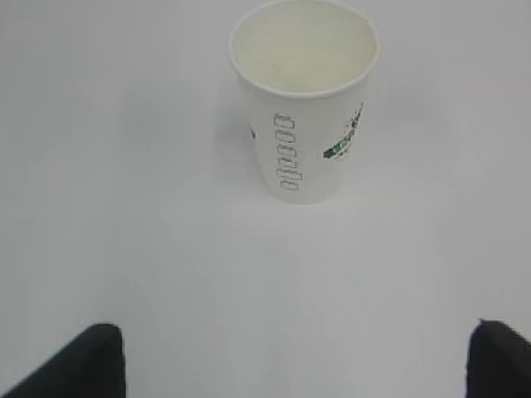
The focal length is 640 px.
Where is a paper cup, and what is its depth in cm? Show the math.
Location: (303, 52)
Edges: (247, 114), (366, 83)
Size in the image = sqrt((366 - 247)^2 + (114 - 83)^2) = 123 px
Actual size ≈ 7.4 cm
Depth = focal length * actual size / size in the image = 640 * 7.4 / 123 = 38.5 cm
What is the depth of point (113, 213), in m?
0.437
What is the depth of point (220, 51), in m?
0.542
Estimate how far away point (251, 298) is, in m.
0.394
